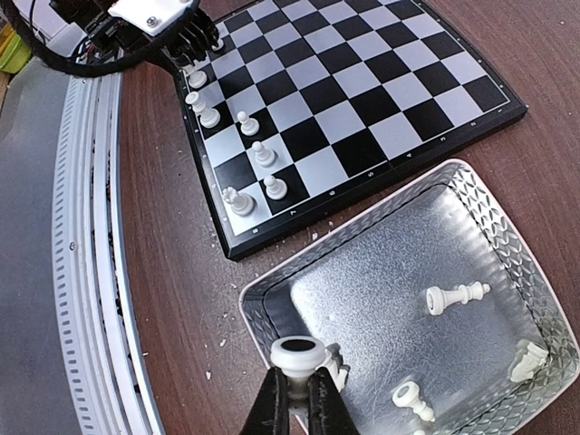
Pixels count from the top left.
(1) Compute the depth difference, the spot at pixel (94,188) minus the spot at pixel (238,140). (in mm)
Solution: 55
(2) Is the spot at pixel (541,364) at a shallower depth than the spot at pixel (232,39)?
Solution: Yes.
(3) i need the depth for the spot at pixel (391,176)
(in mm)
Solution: 217
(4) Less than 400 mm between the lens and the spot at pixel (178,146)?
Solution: Yes.
